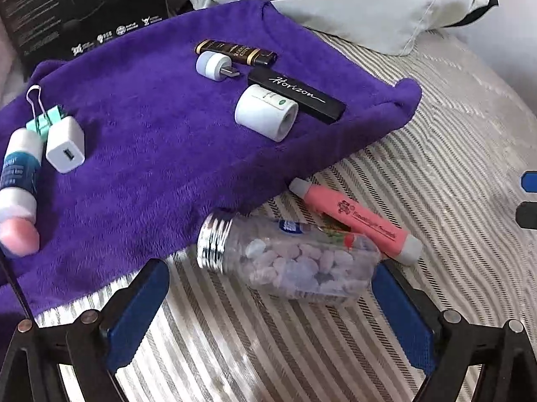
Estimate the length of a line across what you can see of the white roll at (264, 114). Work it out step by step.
Actual size ≈ 2.8 cm
Opposite edges: (256, 132), (275, 93)
Size in pixels = √((275 − 256)² + (132 − 93)²) = 43 px
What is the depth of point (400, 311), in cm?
7.9
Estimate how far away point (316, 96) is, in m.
0.18
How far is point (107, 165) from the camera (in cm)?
16.0
